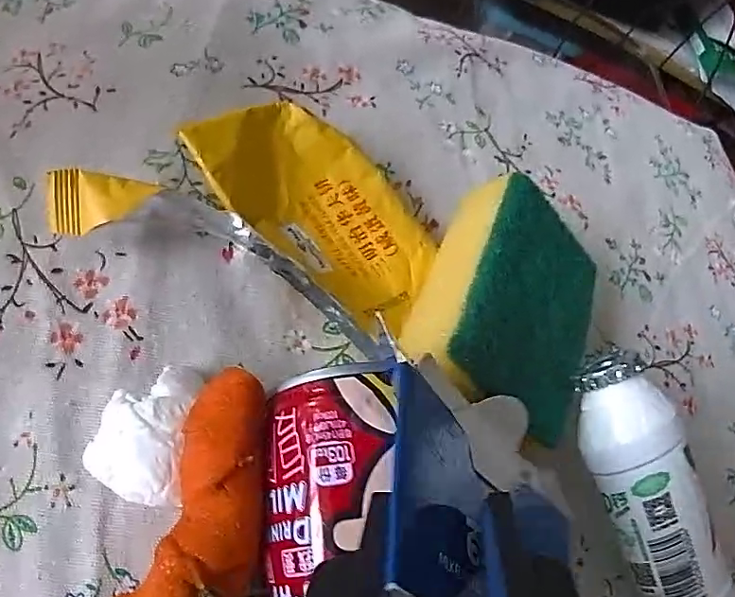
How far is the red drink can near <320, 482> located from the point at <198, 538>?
About 1.4 inches, straight-line.
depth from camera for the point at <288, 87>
Roughly 9.6 inches from the viewpoint.
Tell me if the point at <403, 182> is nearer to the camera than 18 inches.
Yes.
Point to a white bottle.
<652, 482>
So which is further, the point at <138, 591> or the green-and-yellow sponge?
The green-and-yellow sponge is the farther one.
